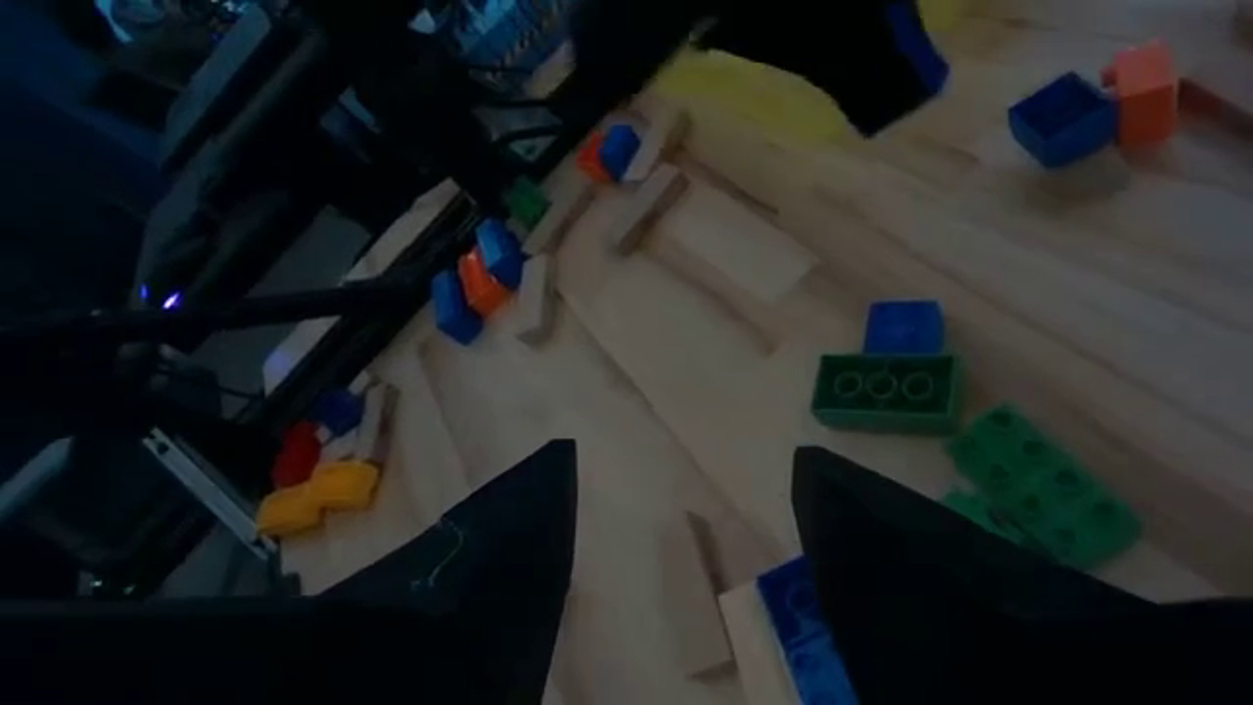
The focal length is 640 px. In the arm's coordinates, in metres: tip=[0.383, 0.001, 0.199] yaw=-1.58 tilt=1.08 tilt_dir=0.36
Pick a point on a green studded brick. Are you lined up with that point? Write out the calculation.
Green studded brick: pixel (885, 392)
Spot straight below the gripper: (958, 650)
Gap right in the picture: about 0.001 m
Gap up in the picture: about 0.111 m
Picture right, in the arm's axes = (cos(yaw), sin(yaw)) = (cos(-1.58), sin(-1.58)) = (-0.009, -1.000)
Picture up, in the arm's axes = (-sin(yaw), cos(yaw)) = (1.000, -0.009)
Move = gap right * picture right + gap up * picture up = 0.001 * (-0.009, -1.000) + 0.111 * (1.000, -0.009) = (0.111, -0.002) m
Target = tip + move = (0.383, 0.001) + (0.111, -0.002) = (0.494, -0.001) m
Distance to move = sqrt(0.111^2 + (-0.002)^2) = 0.111 m
Lined up (within 0.02 m)? 0.111 >= 0.02, so no
